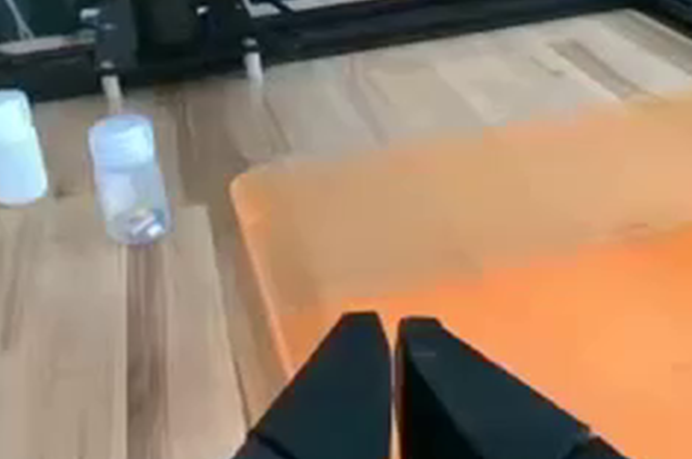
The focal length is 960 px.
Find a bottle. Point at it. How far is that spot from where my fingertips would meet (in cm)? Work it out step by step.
Where the fingertips would meet: pixel (401, 354), depth: about 10.9 cm
Bottle: pixel (128, 172), depth: about 48.4 cm
Ahead = object depth - fingertip depth = 48.4 - 10.9 = 37.5 cm
Right of the fingertips: about -10.2 cm
Down from the fingertips: about -2.8 cm
Straight-line distance = sqrt(ahead^2 + right^2 + down^2) = sqrt(37.5^2 + (-10.2)^2 + (-2.8)^2) = 39.0 cm
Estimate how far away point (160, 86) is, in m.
0.712
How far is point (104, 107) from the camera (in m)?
0.688
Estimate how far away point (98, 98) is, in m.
0.707
